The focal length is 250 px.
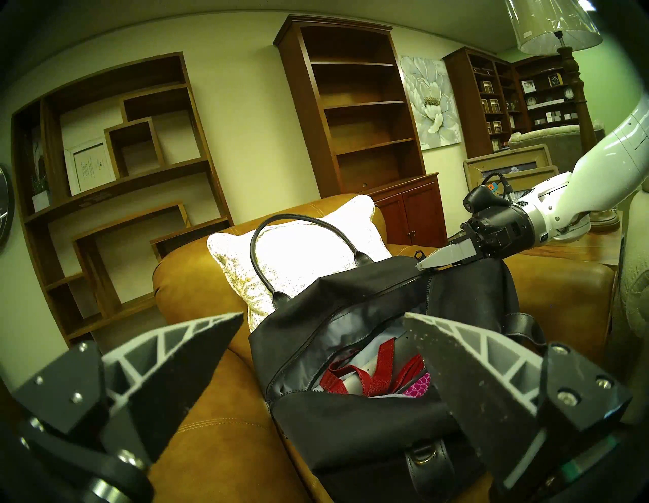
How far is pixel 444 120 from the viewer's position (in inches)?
103.37

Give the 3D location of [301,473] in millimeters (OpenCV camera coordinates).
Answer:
(-37, 385, 368)

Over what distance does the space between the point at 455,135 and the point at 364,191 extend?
5.695ft

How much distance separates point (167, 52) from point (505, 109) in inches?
151.18

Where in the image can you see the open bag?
[350,421]

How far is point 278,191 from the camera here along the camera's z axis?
1805mm

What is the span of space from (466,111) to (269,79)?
2.38m

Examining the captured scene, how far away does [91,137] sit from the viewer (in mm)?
1208

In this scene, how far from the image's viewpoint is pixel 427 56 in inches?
96.36

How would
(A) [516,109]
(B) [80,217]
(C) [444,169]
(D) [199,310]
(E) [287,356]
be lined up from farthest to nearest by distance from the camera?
(A) [516,109] > (C) [444,169] > (B) [80,217] > (D) [199,310] > (E) [287,356]

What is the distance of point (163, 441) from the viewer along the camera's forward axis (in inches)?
2.43

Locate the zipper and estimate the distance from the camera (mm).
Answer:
(354, 305), 429 mm

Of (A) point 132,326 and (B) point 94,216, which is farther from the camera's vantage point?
(A) point 132,326

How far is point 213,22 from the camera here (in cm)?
145.7

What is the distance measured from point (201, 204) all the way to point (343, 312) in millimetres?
1469

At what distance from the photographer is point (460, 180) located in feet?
9.44

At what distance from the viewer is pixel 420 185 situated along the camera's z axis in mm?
1959

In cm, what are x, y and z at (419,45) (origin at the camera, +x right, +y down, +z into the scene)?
(108.5, -228.1, 238.4)

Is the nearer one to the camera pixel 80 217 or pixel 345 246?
pixel 345 246
